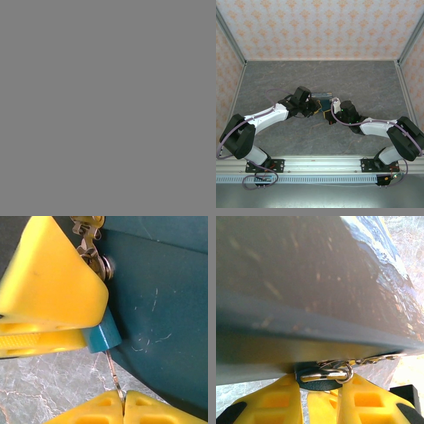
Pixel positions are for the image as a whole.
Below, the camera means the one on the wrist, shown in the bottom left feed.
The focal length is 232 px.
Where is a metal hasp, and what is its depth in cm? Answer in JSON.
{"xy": [86, 216], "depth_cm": 8.0}
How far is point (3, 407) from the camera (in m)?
0.239
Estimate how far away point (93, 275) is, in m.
0.080
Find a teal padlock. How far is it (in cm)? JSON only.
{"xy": [102, 336], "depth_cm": 8.9}
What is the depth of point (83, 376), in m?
0.210
